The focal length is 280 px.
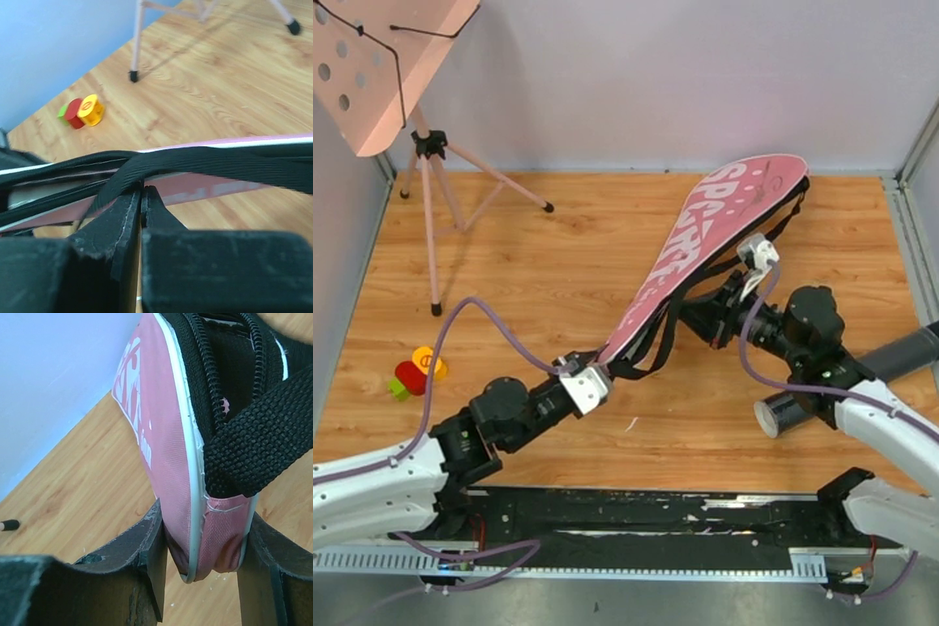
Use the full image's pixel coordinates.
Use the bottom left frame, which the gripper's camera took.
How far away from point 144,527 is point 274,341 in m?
0.08

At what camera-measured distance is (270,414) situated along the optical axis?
6.6 centimetres

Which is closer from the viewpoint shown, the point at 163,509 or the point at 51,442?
the point at 163,509

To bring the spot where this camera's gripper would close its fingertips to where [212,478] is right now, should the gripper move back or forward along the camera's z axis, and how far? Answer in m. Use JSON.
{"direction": "back", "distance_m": 0.070}

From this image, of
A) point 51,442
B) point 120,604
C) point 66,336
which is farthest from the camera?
point 51,442

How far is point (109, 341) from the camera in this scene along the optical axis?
0.68 metres

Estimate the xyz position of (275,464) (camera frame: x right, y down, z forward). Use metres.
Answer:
(0.030, -0.001, 0.068)

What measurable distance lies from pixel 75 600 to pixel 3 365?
2.103 ft

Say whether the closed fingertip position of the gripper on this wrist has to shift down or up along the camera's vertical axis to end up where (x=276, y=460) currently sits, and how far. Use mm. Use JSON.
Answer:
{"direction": "up", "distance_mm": 21}

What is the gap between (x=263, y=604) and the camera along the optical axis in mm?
74

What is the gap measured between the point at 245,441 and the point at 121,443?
484 millimetres

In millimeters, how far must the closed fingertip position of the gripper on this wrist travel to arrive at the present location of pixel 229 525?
60

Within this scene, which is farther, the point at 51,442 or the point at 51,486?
the point at 51,442

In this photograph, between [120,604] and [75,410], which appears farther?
[75,410]

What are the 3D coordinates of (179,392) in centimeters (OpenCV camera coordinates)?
(0.7, -2.3, 8.6)

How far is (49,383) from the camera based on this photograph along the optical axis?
2.096 ft

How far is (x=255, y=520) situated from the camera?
0.11 m

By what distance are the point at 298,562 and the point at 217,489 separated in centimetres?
2.9

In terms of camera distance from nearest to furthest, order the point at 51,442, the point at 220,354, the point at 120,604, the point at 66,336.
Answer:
the point at 120,604 → the point at 220,354 → the point at 66,336 → the point at 51,442

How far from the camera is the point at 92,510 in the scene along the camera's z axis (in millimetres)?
475

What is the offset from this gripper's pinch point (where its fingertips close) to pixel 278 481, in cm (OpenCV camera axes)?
(12.2, -0.4, 17.8)

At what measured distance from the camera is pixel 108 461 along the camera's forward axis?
530mm

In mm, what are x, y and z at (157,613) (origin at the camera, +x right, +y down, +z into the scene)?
(0, 48, 94)

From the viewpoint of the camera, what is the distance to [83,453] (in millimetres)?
589

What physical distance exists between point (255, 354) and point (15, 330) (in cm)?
61.4

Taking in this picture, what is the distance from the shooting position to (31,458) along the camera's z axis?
0.67 meters

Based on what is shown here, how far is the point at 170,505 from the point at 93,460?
46.7 centimetres
